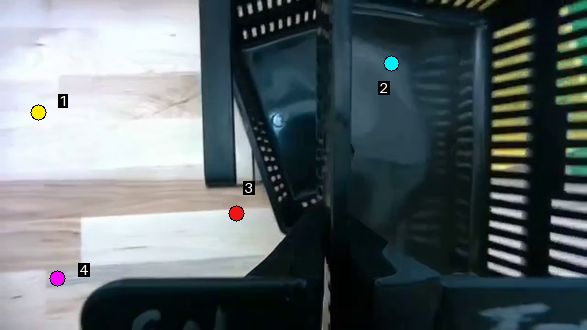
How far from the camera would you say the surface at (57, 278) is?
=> About 10.3 inches.
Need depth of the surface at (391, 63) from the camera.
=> It's about 5.9 inches away.
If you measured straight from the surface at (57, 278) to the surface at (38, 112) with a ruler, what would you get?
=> Around 5.9 inches, point to point.
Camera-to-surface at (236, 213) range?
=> Its depth is about 10.9 inches.
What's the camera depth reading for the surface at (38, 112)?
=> The depth is 10.6 inches.
